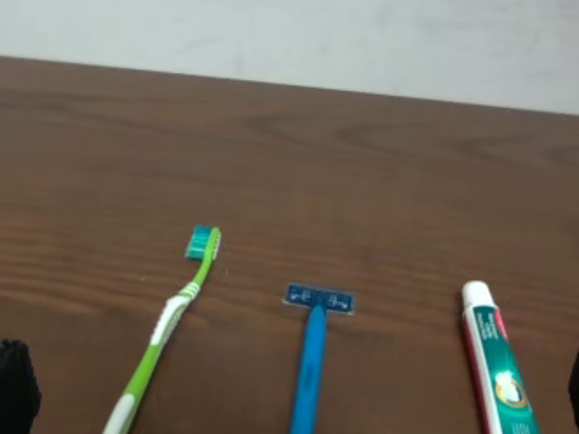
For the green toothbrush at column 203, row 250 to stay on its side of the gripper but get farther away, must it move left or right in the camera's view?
left

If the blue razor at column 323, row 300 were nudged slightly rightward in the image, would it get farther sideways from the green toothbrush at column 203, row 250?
yes

